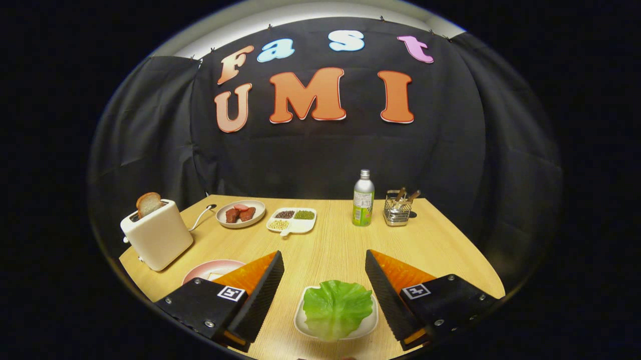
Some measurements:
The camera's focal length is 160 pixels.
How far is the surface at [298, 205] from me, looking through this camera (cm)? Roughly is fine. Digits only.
66
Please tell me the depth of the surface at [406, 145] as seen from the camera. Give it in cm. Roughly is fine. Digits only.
67
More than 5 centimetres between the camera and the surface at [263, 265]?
yep
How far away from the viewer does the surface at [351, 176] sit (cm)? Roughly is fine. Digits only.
77
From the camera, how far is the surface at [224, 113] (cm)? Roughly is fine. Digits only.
78
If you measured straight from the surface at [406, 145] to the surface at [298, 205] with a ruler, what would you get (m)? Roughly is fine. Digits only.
0.58
